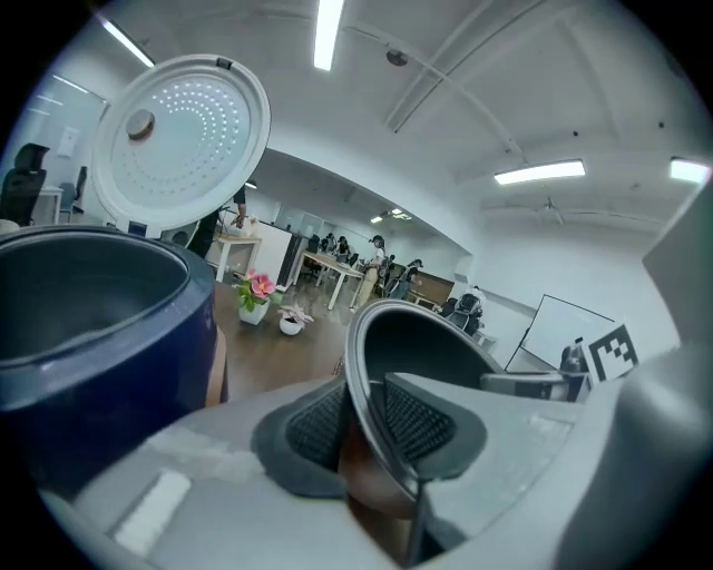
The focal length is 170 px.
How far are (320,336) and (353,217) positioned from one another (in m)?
4.965

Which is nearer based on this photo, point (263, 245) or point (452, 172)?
point (263, 245)

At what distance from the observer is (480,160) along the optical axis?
2069 millimetres

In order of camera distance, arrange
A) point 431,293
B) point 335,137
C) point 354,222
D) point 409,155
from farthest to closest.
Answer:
point 354,222 > point 431,293 > point 409,155 > point 335,137

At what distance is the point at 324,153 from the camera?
2.177 metres

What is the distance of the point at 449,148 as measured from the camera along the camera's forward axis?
7.181ft

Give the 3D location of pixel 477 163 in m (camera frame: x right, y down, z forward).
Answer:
(1.975, -2.233, 2.163)

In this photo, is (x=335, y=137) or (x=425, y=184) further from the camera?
(x=425, y=184)

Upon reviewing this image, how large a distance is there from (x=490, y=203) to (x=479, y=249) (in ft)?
3.445

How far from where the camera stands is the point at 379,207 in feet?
16.203

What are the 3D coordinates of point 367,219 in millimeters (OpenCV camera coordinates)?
(112, -2218, 4971)

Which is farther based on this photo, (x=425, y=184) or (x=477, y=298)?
(x=425, y=184)

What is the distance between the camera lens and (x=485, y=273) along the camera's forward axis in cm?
305.0

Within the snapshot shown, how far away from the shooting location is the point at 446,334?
205 millimetres

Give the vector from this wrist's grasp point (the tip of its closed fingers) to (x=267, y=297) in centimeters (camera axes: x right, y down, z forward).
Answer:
(-25.5, -3.6, 29.1)

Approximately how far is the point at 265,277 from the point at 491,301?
367.0cm

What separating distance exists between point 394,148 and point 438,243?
3.090 meters

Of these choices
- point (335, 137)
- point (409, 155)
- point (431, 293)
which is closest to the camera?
point (335, 137)

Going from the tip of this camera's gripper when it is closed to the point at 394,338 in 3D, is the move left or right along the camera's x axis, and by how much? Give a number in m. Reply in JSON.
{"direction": "right", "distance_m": 0.026}

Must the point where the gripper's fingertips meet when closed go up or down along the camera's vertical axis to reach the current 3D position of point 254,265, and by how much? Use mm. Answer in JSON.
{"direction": "up", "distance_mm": 461}

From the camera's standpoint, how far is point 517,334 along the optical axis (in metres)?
2.180

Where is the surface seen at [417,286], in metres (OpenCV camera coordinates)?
(1.591, -0.135, 4.852)

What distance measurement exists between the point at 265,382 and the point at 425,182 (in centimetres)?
346.6

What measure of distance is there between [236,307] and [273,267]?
7.556 ft

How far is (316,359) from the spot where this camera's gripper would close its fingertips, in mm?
340

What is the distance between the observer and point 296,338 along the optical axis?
44.3cm

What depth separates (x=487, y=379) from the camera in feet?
0.500
